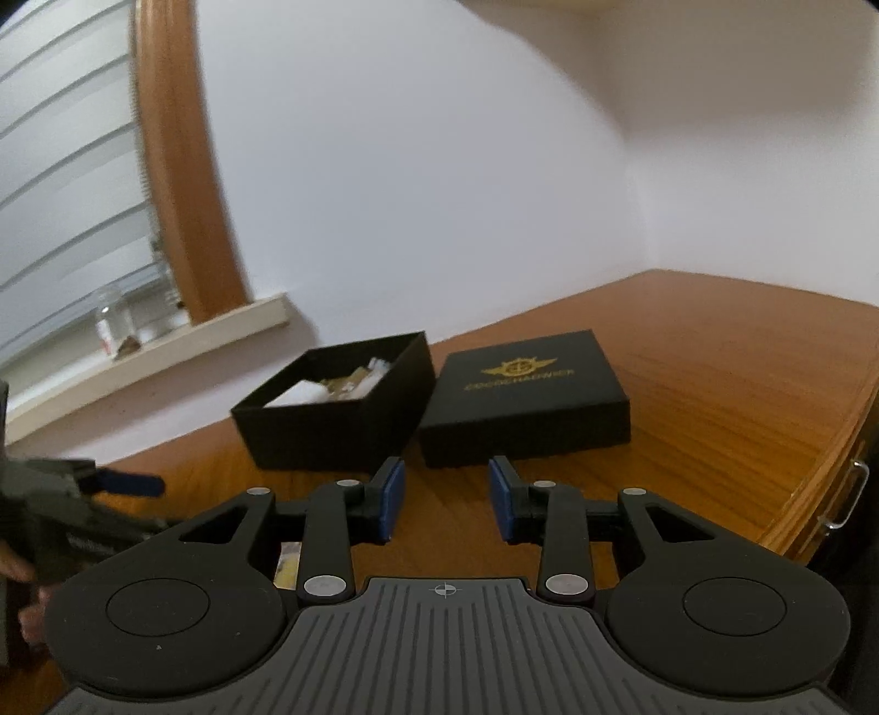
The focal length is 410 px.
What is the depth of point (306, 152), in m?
0.40
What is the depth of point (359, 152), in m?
0.42
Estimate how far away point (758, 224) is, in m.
0.41
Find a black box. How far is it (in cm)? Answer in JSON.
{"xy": [544, 395], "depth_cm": 25.1}
